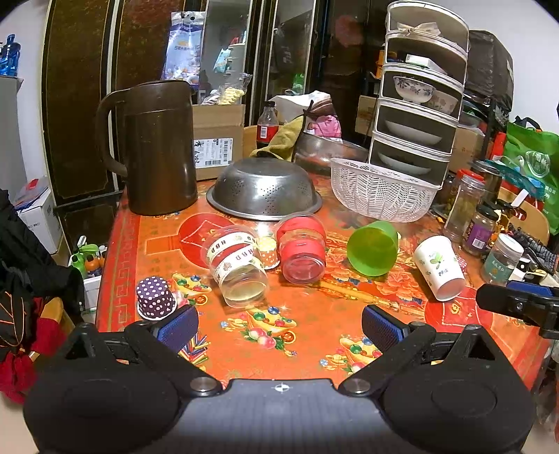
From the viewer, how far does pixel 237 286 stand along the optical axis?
0.273 m

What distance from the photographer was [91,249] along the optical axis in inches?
34.30

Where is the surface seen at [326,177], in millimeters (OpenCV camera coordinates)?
(132, -194, 702)

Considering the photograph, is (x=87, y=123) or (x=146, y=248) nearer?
(x=146, y=248)

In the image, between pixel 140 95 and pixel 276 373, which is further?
pixel 140 95

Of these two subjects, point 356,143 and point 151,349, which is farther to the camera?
point 356,143

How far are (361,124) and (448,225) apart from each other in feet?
3.063

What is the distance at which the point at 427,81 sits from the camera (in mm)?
433

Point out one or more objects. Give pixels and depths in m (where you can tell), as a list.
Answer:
- lettered band [237, 267]
- brown jug [159, 147]: 0.403 m
- overturned steel colander [264, 188]: 0.471 m
- white basket [380, 194]: 0.410 m
- red patterned table [304, 335]: 0.264 m
- purple dotted paper cup [155, 297]: 0.245 m

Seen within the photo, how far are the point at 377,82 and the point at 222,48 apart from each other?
776mm

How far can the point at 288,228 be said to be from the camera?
1.073 ft

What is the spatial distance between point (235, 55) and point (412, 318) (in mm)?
1105

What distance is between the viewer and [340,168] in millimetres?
447

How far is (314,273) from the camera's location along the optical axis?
31.2 centimetres

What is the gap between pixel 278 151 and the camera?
62.9cm

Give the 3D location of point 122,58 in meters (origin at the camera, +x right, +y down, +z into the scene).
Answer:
(-0.584, -0.704, 0.637)

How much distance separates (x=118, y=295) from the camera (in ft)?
0.904

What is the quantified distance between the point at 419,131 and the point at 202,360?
2.166 ft
